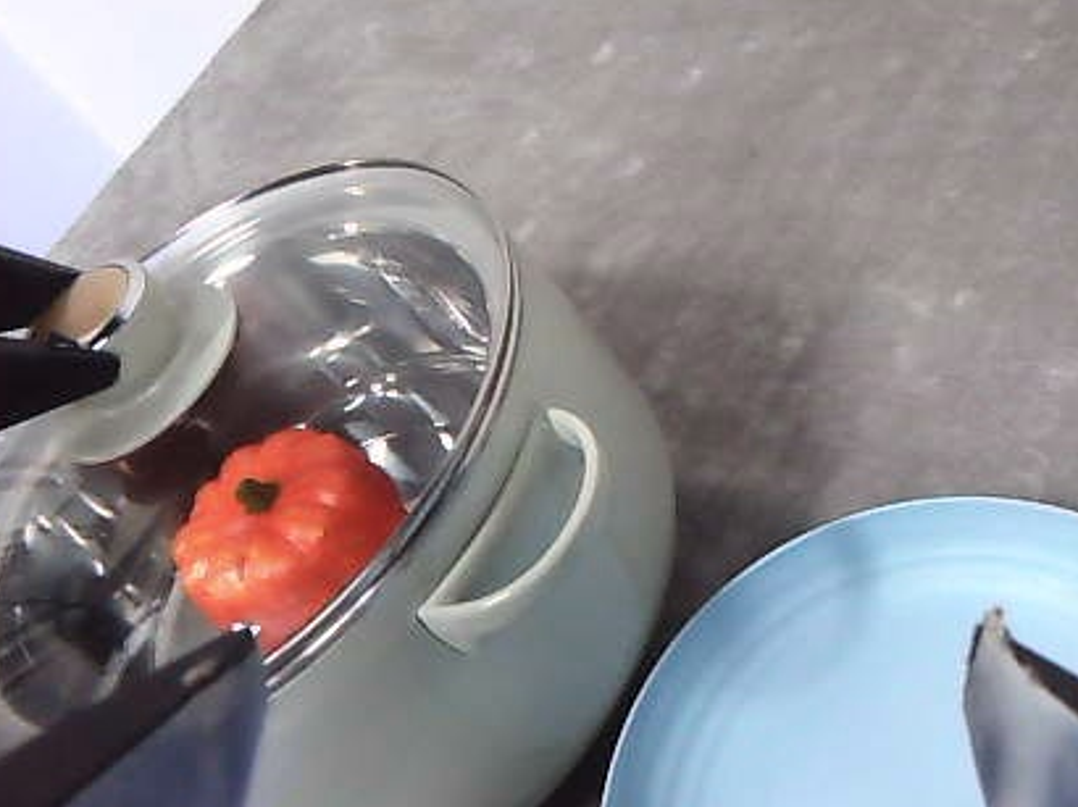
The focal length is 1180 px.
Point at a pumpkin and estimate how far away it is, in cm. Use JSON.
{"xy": [290, 532], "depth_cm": 39.5}
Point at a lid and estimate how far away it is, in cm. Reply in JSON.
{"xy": [358, 303], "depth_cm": 47.0}
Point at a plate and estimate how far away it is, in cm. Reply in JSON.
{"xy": [913, 771], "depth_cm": 35.6}
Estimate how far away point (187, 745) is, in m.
0.093
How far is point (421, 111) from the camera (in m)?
0.751
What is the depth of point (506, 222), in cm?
63.4
